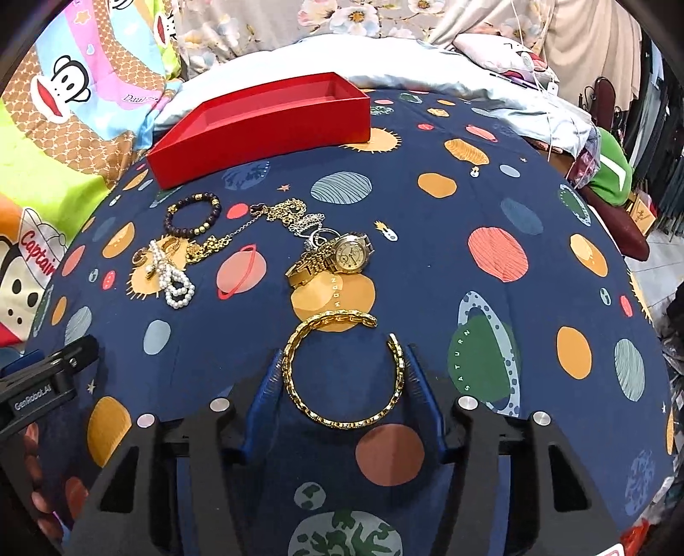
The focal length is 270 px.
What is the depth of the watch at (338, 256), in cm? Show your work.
True size ≈ 4.9 cm
Edges: (289, 268), (372, 248)
Apparent size = sqrt((372 - 289)^2 + (268 - 248)^2) = 85 px
Depth = focal length * true size / apparent size = 270 * 4.9 / 85 = 15.6 cm
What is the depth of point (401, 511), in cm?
8.3
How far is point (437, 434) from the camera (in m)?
0.064
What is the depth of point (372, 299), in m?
0.144
